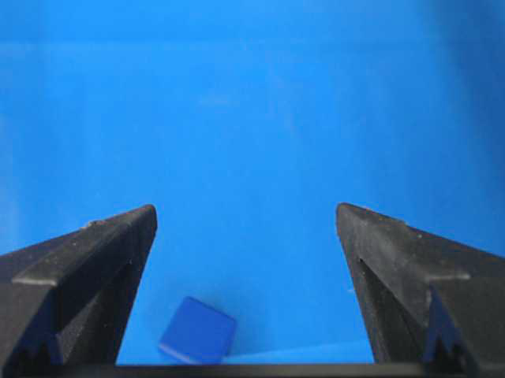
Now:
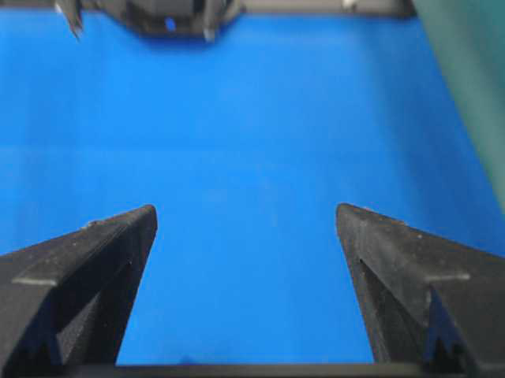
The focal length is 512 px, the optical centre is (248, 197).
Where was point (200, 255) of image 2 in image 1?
[211, 180]
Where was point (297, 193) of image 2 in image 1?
[325, 101]
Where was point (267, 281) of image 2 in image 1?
[291, 209]
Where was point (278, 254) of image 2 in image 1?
[303, 176]
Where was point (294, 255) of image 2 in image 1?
[322, 177]
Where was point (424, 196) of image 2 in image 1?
[477, 101]
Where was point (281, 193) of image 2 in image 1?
[305, 102]
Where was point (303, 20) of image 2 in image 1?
out of view
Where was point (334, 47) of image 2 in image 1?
out of view
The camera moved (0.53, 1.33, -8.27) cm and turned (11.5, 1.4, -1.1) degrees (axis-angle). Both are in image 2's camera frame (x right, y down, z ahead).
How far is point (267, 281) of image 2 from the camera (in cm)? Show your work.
Same point in image 1: (291, 209)
Lens distortion: small
With the camera's turn undone = (291, 209) rotated by (-11.5, -1.4, 1.1) degrees = (278, 314)
Disparity in y = 314 - 281 = 33 px
Pixels from centre = 314 - 197 = 117 px
Depth = (focal length * move down - pixels from centre * move ahead) / disparity = (512 * 1.33 - 117 * (-8.27)) / 33 = (680.96 - (-967.59)) / 33 = 1648.55 / 33 = 50.0 cm
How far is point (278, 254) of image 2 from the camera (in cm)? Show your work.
Same point in image 1: (303, 176)
Lens distortion: small
With the camera's turn undone = (303, 176) rotated by (-11.5, -1.4, 1.1) degrees = (290, 280)
Disparity in y = 280 - 254 = 26 px
Pixels from centre = 280 - 197 = 83 px
Depth = (focal length * move down - pixels from centre * move ahead) / disparity = (512 * 1.33 - 83 * (-8.27)) / 26 = (680.96 - (-686.41)) / 26 = 1367.37 / 26 = 52.6 cm
